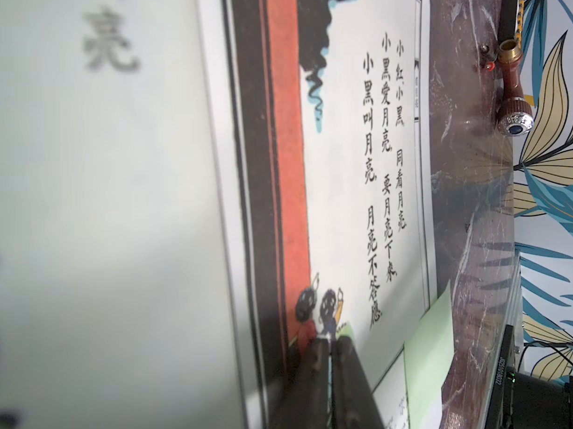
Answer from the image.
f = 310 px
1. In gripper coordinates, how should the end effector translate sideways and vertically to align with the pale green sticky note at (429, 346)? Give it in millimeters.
The in-plane displacement from the gripper axis to the pale green sticky note at (429, 346) amounts to 62 mm to the right and 87 mm down.
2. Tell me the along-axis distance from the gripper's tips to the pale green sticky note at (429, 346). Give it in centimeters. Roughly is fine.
Estimated 6 cm.
